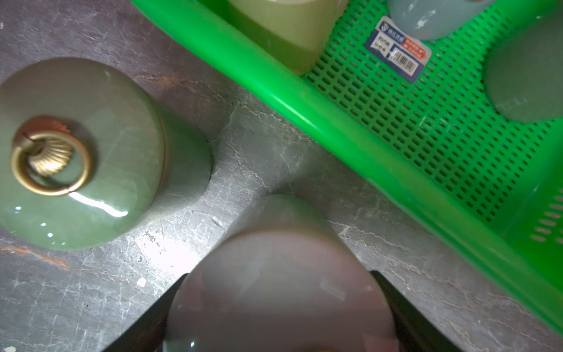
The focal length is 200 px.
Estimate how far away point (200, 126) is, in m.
0.17
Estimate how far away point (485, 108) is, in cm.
17.9
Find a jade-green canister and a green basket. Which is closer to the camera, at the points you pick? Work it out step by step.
Jade-green canister: at (106, 163), depth ≈ 7.9 cm
Green basket: at (468, 169), depth ≈ 17.7 cm
Comparison: 7.9 < 17.7
Closer: jade-green canister
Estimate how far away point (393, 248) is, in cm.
17.8
